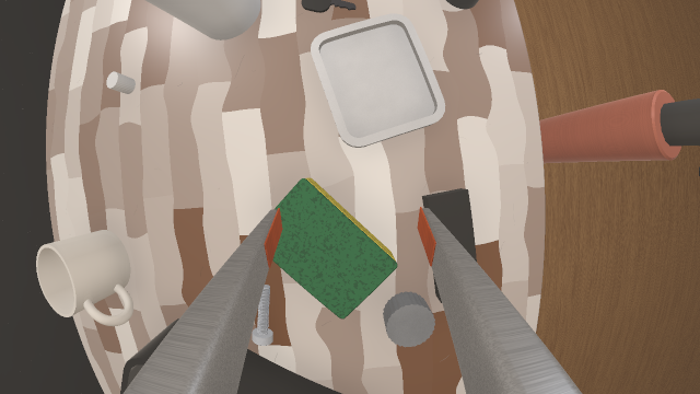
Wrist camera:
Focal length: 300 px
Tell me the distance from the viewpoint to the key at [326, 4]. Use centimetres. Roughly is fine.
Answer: approximately 23 cm
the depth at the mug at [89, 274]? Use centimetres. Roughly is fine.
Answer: approximately 19 cm
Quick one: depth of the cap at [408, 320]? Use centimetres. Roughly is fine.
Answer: approximately 23 cm
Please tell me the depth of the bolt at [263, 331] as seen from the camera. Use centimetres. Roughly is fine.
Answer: approximately 24 cm
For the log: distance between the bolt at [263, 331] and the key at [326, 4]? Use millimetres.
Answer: approximately 293 mm
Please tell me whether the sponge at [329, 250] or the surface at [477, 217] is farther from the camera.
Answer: the surface at [477, 217]
